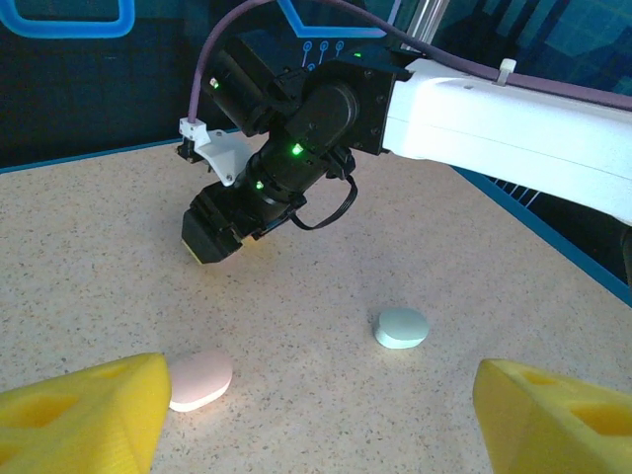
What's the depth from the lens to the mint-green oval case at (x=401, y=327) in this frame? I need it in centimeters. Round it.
Approx. 41 cm
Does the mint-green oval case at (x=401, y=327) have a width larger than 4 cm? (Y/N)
Y
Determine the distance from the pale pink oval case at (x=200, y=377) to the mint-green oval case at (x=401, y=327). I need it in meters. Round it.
Approx. 0.21 m
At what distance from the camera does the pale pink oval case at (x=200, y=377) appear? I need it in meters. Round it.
Approx. 0.32 m
